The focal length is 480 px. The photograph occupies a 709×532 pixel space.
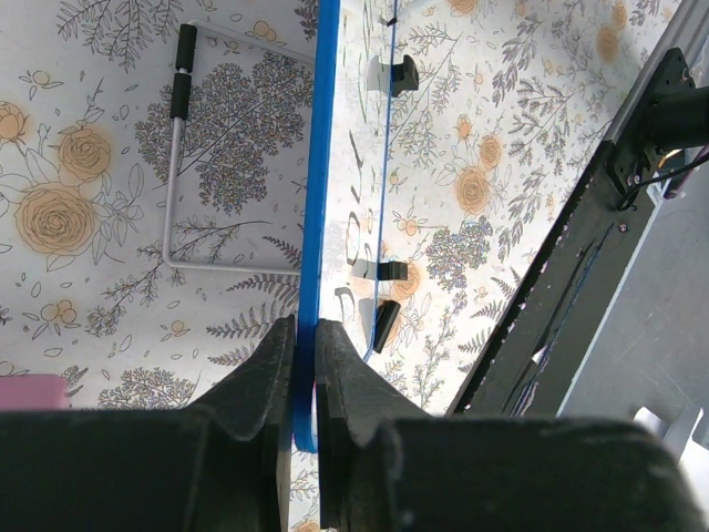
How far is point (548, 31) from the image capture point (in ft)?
1.57

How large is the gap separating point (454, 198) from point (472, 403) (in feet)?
0.62

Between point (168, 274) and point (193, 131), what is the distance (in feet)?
0.30

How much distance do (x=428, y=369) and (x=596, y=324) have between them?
24.7 centimetres

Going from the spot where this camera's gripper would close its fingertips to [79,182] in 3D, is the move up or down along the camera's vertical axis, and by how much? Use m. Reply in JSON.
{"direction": "up", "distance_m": 0.067}

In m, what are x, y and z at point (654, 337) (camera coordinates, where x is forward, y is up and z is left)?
(0.622, -0.090, -0.375)

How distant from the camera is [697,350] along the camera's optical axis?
0.69 meters

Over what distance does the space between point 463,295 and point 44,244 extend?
0.33 m

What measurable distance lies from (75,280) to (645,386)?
0.65 m

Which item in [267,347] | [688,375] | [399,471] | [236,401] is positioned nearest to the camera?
[399,471]

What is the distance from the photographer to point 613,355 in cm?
57.0

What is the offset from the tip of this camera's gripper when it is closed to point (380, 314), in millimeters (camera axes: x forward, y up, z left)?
(225, -17, -33)

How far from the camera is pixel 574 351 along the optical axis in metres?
0.53

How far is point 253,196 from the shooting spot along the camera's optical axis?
1.032ft

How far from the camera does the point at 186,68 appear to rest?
28.1cm

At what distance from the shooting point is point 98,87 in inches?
10.20

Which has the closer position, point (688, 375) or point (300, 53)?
point (300, 53)

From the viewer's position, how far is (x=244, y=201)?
0.31 m

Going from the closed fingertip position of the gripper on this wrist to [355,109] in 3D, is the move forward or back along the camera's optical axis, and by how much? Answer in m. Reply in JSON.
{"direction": "forward", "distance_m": 0.030}

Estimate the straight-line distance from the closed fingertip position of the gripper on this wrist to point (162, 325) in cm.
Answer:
17.5

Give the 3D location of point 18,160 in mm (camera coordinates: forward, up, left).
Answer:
(240, 57, 180)

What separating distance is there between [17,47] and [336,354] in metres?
0.26

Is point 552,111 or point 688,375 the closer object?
point 552,111

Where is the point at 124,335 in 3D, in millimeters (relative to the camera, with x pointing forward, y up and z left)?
(274, -41, 138)

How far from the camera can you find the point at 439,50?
0.40 m

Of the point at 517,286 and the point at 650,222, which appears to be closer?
the point at 517,286

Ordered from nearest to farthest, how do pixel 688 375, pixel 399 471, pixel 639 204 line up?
pixel 399 471 < pixel 639 204 < pixel 688 375
